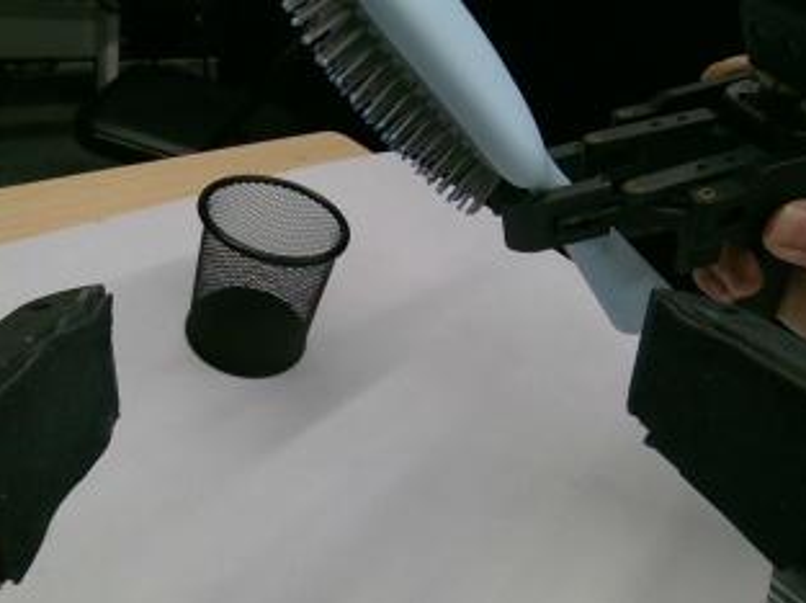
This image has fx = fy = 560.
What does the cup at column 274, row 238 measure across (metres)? Roughly 0.075 metres.
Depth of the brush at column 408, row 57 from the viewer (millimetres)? Roughly 163 millimetres.
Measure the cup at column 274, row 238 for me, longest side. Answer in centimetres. Roughly 12.9 centimetres.
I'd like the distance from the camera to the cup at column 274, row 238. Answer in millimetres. Roughly 381 millimetres.
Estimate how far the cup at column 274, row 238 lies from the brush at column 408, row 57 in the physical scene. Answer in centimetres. Roughly 22.8 centimetres.
